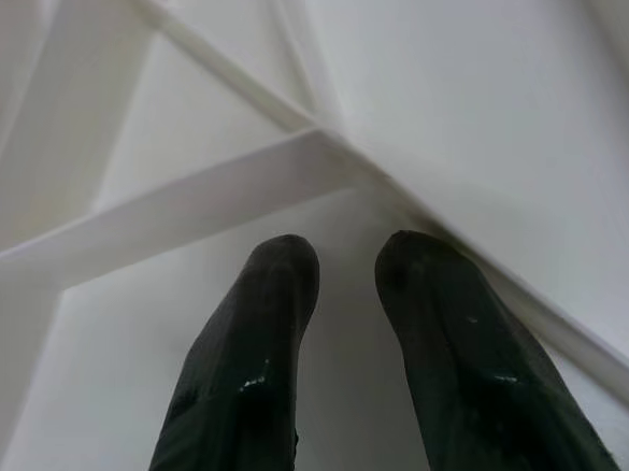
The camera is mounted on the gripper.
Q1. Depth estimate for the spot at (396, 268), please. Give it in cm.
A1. I'd estimate 8.4 centimetres.

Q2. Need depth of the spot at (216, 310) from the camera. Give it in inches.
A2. 3.0 inches.

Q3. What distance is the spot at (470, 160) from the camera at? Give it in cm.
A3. Maybe 10.4 centimetres.

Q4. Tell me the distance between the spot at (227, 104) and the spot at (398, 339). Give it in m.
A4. Around 0.087 metres, point to point.

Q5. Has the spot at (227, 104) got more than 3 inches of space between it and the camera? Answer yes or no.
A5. Yes.

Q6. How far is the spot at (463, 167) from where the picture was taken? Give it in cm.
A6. Looks like 10.4 centimetres.

